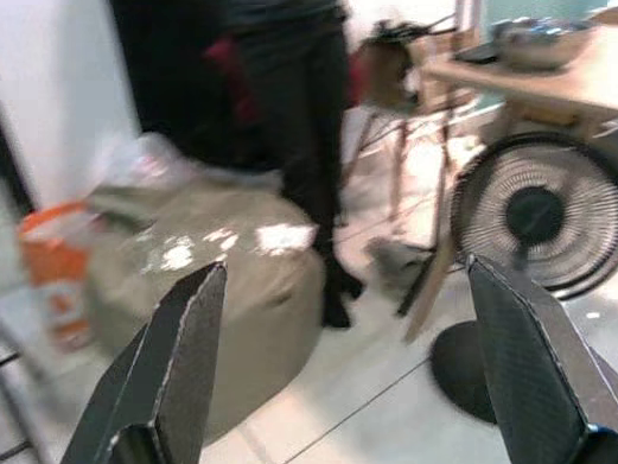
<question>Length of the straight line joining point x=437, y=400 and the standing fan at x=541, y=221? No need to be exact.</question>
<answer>44 centimeters</answer>
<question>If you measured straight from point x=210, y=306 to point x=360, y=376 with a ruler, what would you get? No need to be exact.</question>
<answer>104 centimeters</answer>
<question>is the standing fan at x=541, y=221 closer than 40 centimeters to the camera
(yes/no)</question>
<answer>No</answer>
